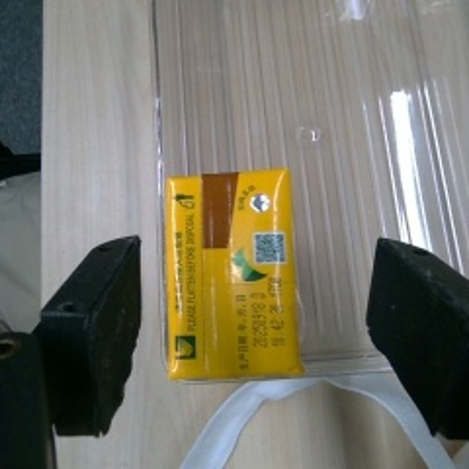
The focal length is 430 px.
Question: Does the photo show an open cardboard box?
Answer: No

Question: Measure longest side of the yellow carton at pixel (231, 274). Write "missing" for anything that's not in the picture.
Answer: 2.5 inches

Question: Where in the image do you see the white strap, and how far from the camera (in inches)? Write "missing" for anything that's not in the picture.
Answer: (245, 403), 8.5 inches

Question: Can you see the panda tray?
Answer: No

